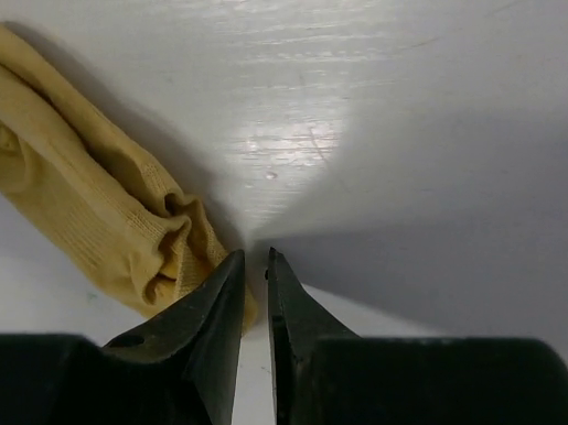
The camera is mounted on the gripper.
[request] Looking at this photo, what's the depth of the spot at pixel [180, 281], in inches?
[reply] Roughly 5.8 inches from the viewpoint.
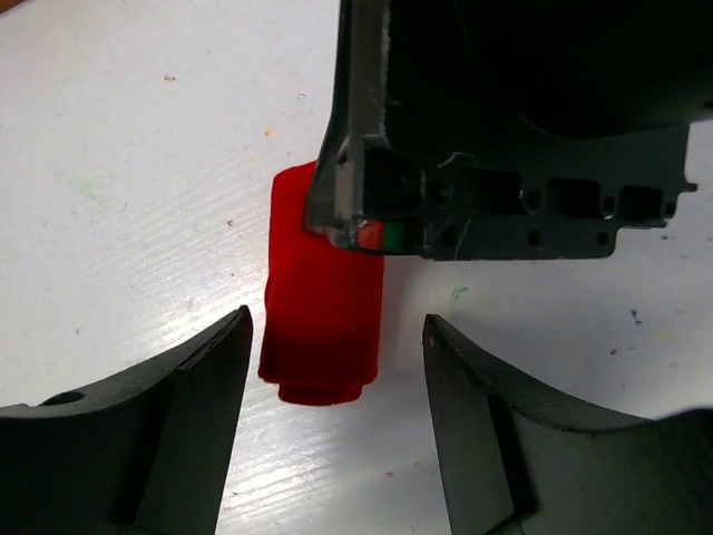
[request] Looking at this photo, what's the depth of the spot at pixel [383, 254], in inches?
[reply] Roughly 3.3 inches from the viewpoint.
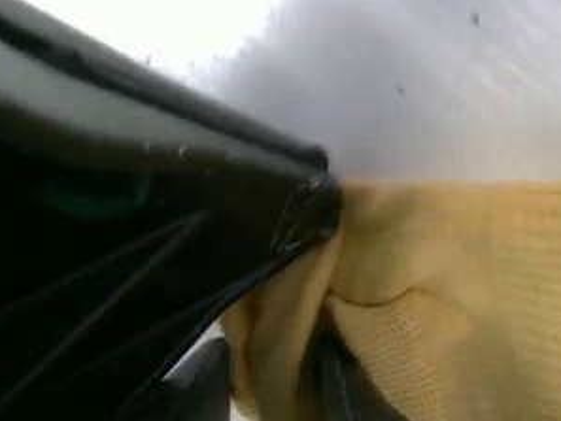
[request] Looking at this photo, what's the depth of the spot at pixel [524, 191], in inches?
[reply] Roughly 4.6 inches from the viewpoint.
